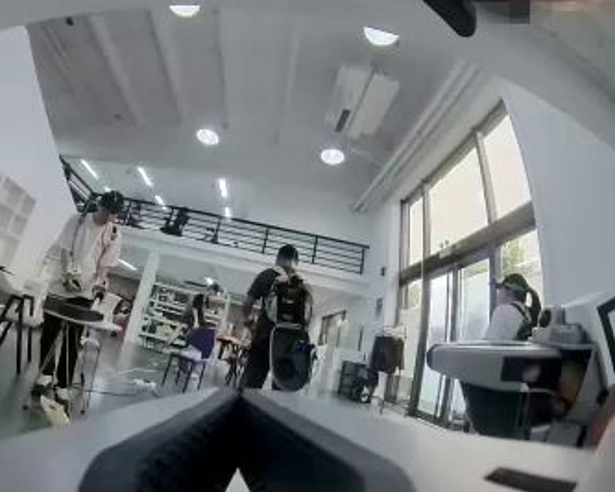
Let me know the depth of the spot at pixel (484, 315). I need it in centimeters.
The spot at pixel (484, 315) lies at roughly 348.6 cm from the camera.
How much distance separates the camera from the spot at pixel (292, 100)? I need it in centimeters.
The distance between the lens and the spot at pixel (292, 100) is 545.6 cm.
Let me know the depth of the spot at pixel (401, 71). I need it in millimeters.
The estimated depth of the spot at pixel (401, 71) from the camera is 4540 mm.
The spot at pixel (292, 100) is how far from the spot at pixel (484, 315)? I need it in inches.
The real-world distance between the spot at pixel (484, 315) and the spot at pixel (292, 100) is approximately 197.8 in.
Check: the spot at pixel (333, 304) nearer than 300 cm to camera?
no
